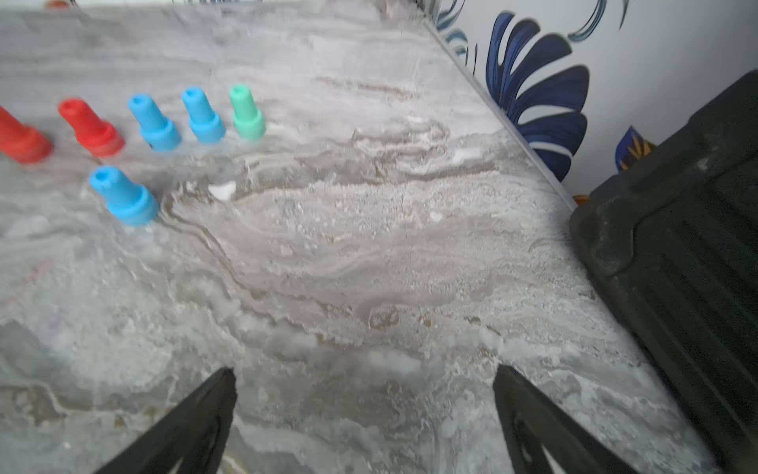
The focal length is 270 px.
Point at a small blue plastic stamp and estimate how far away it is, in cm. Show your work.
Position in the image: (130, 201)
Endpoints: (108, 209), (134, 183)
Apparent size = sqrt((134 - 108)^2 + (209 - 183)^2) = 37 px
Physical size: about 2.5 cm
Distance from the camera = focal length * physical size / apparent size = 270 * 2.5 / 37 = 18.2 cm
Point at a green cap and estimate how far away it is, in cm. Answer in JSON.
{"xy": [248, 117], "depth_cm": 23.5}
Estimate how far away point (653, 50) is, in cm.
22.5
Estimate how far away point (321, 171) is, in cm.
23.8
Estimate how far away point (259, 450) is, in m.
0.142
